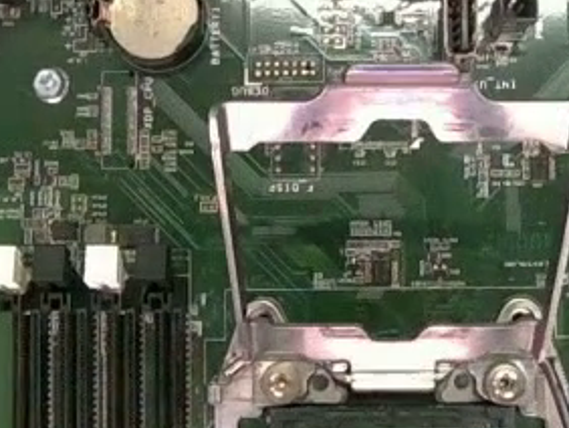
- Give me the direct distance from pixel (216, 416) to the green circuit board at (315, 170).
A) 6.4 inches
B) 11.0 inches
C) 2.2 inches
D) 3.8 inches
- C
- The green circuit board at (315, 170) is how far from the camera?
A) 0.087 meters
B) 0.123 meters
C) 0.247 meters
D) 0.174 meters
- D
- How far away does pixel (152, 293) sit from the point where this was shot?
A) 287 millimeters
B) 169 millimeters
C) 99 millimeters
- B
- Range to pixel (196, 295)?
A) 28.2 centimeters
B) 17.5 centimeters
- B
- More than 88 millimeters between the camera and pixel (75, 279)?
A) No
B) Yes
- B
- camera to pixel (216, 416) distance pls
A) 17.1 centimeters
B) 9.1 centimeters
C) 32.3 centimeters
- A
